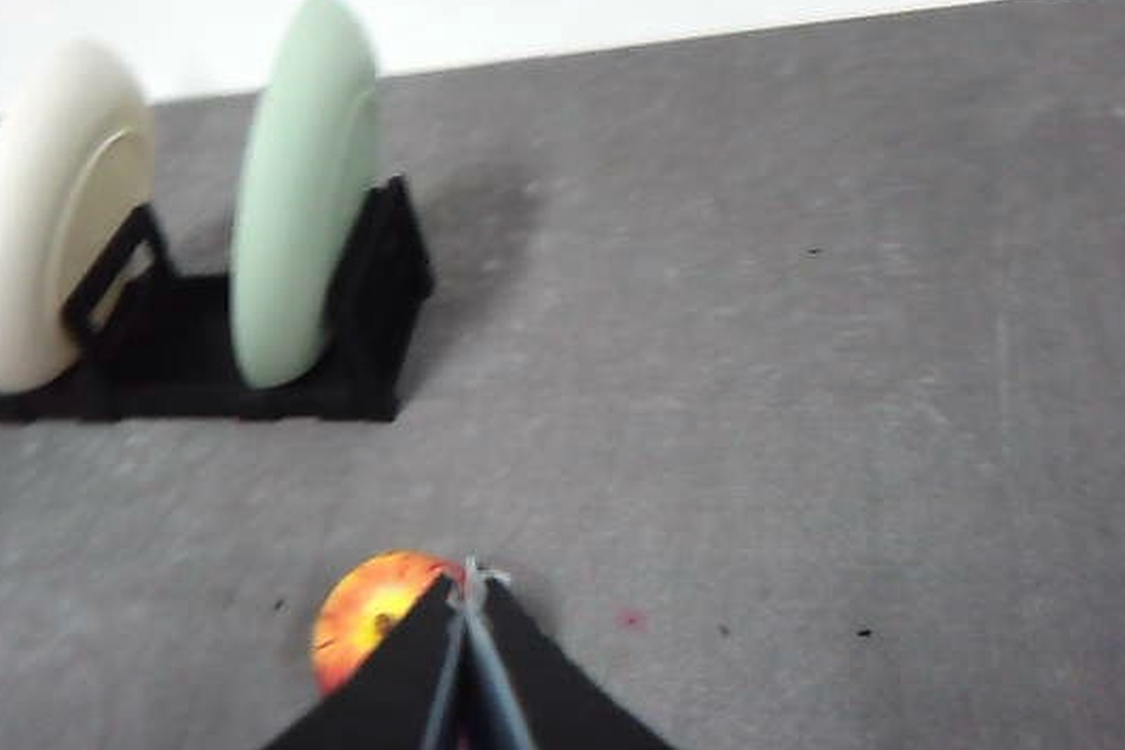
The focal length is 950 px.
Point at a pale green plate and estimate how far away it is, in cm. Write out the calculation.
Pixel: (301, 183)
Opposite edges: (269, 386), (341, 1)
Apparent span = sqrt((341 - 269)^2 + (386 - 1)^2) = 392 px
Physical span ≈ 17.9 cm
Distance = focal length * physical span / apparent span = 950 * 17.9 / 392 = 43.4 cm
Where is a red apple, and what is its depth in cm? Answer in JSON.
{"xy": [365, 619], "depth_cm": 34.7}
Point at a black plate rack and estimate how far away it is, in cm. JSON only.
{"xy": [329, 363], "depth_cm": 50.1}
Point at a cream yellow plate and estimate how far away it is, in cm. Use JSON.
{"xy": [43, 217], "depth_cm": 44.4}
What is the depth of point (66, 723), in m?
0.41
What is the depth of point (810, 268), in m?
0.53
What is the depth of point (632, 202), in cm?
60.2
